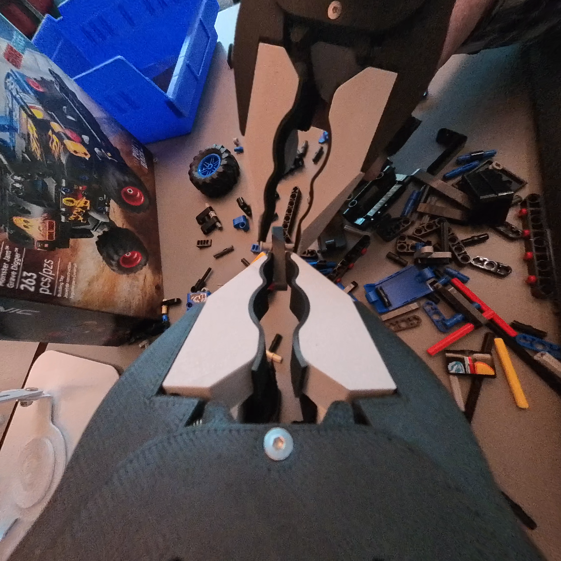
estimated depth of the table at column 500, row 455: 137 millimetres.
distance camera to the blue hub at column 211, row 169: 264 millimetres.
dist the printed toy box at column 60, row 212 to the short grey beam at column 279, row 267: 185 millimetres.
farther object (the short grey beam at column 279, row 267 | the printed toy box at column 60, row 212): The printed toy box.
